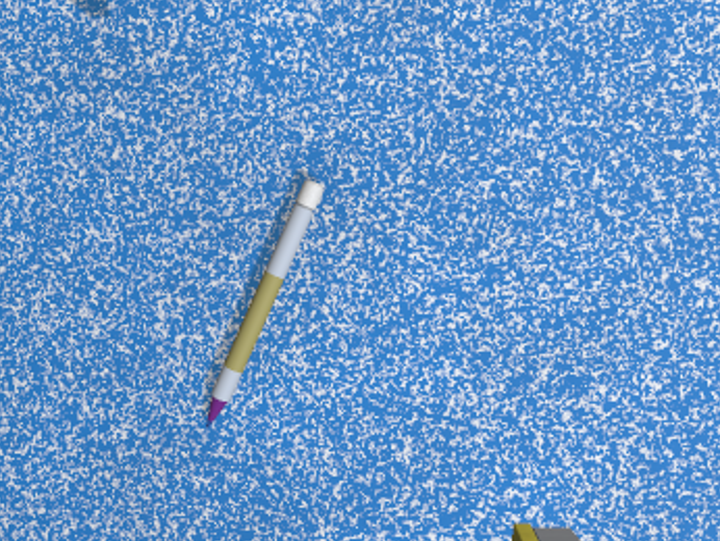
In this image, the depth of the pen located at [265, 296] is roughly 11 in.
The image puts the surface at [654, 383] at a depth of 11 in.
The surface at [419, 194] is at a depth of 11 in.
The depth of the surface at [671, 383] is 11 in.
The z-distance from the camera to the surface at [548, 300] is 11 in.
The surface at [685, 358] lies at roughly 11 in from the camera.
The surface at [284, 496] sits 11 in from the camera.
